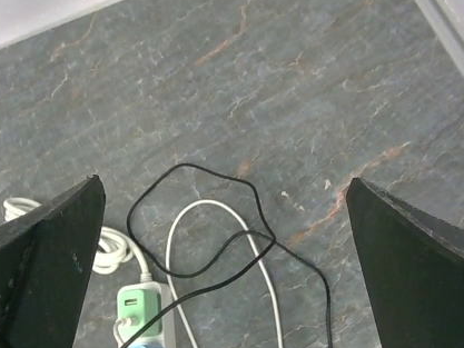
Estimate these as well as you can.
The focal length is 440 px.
* **the white power strip @ (164, 339) offset from fingertips along pointing direction:** 3.5 centimeters
* **required lateral move for the white power strip @ (164, 339):** left
